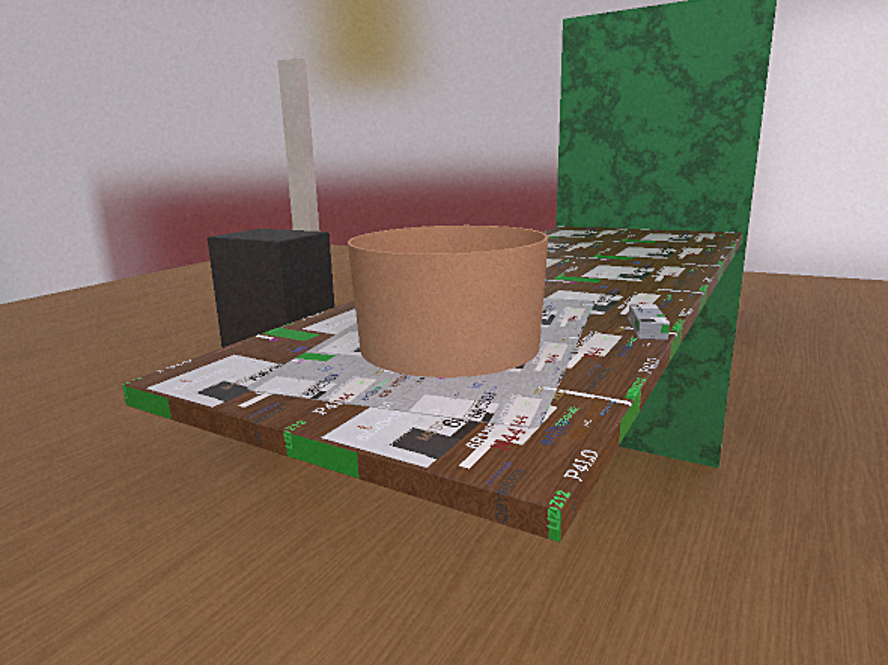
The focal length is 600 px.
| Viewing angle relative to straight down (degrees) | 73° |
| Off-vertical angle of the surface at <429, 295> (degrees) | 3° |
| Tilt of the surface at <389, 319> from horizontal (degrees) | 87° |
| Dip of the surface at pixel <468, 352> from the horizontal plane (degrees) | 87° |
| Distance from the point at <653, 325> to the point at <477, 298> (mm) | 274 mm |
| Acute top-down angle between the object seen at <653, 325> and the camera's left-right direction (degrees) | 82° |
